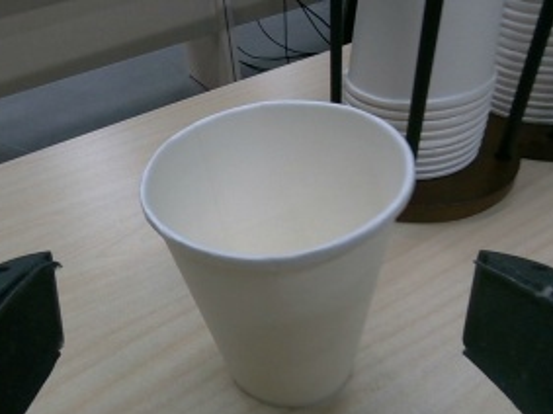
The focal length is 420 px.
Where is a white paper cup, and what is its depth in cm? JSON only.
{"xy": [282, 243], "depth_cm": 16.2}
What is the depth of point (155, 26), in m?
1.41
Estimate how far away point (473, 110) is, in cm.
20.2
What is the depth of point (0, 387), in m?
0.07
